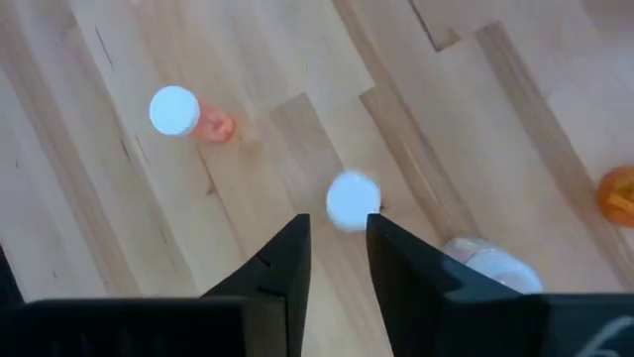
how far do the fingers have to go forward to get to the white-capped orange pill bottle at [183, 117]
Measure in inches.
About 2.9 in, forward only.
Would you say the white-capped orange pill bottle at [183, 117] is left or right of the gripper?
Looks like left.
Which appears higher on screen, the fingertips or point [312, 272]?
The fingertips are higher in the image.
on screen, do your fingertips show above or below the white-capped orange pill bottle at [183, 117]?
The fingertips appear below the white-capped orange pill bottle at [183, 117] in the picture.
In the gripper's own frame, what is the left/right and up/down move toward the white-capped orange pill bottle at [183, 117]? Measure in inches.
The gripper should go 3.2 in left and 1.0 in up.
